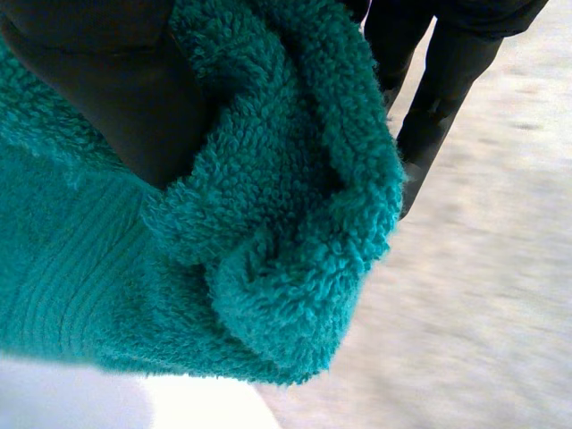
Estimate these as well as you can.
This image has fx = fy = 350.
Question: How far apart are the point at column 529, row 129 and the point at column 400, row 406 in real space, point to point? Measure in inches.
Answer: 17.5 inches

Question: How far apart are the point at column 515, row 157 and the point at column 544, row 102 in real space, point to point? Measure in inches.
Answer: 4.0 inches

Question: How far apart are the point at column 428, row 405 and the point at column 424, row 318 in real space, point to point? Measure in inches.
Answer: 4.4 inches

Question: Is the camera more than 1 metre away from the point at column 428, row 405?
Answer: no

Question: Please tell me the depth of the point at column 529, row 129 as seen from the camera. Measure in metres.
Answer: 0.523 metres

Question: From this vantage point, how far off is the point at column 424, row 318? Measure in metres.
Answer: 0.493 metres

